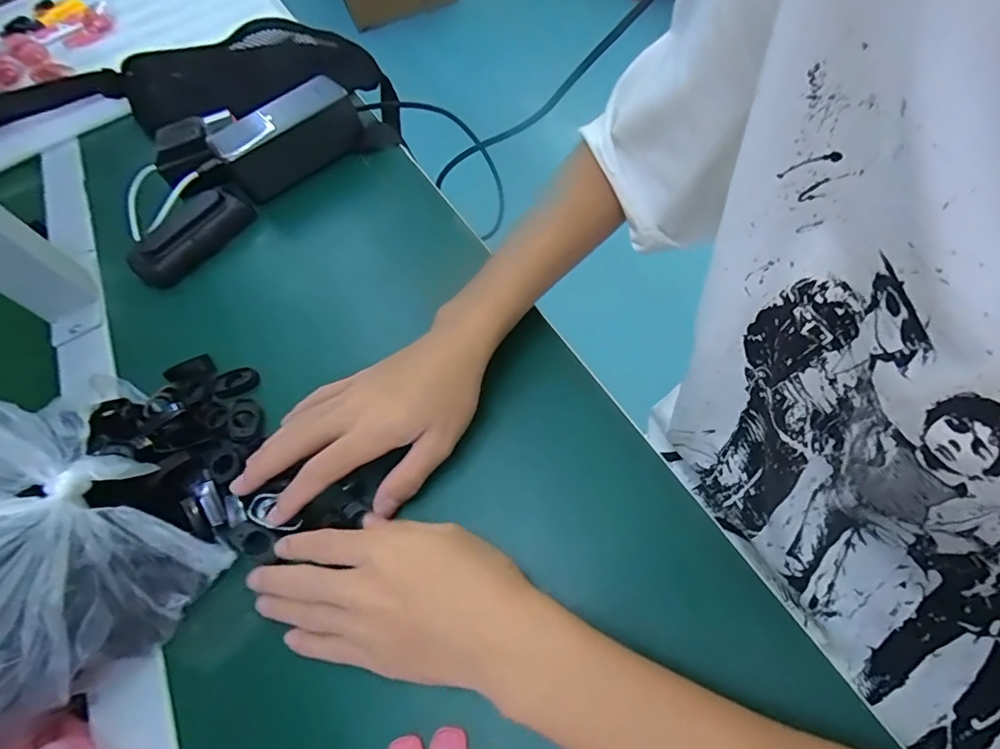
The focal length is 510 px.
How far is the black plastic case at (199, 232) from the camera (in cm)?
44.1
